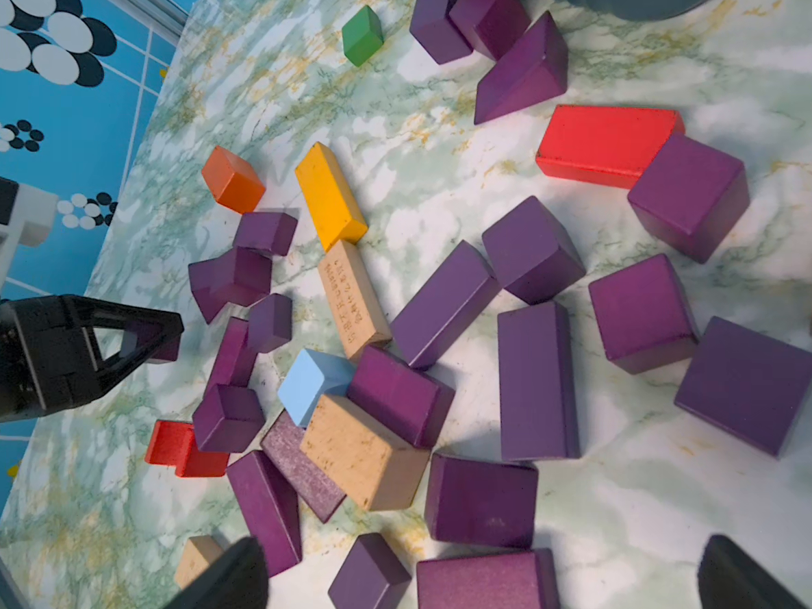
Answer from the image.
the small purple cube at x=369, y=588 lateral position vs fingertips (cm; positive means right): -5
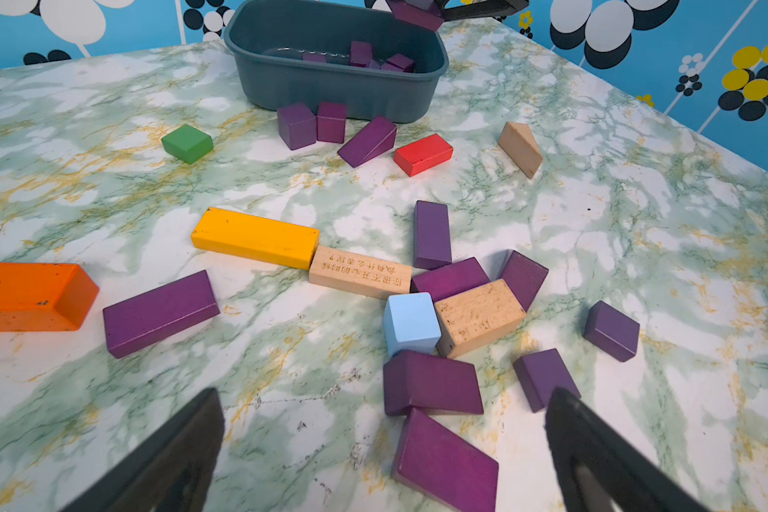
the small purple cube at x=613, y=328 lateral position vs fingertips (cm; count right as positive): 17
